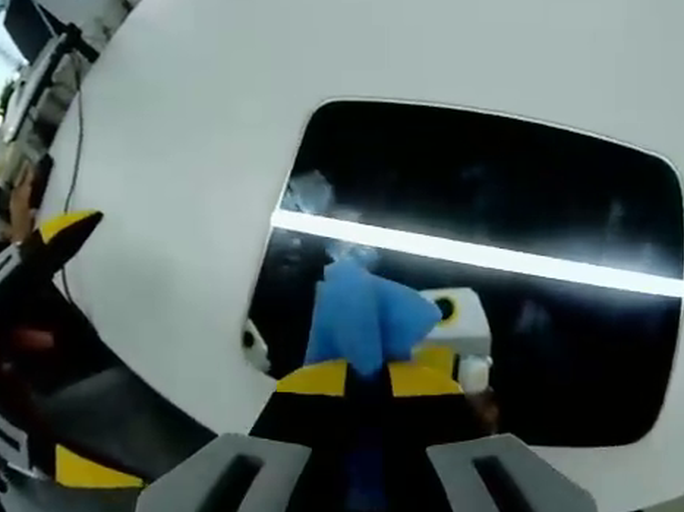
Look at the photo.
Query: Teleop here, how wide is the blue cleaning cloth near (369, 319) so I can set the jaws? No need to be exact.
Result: 44 mm
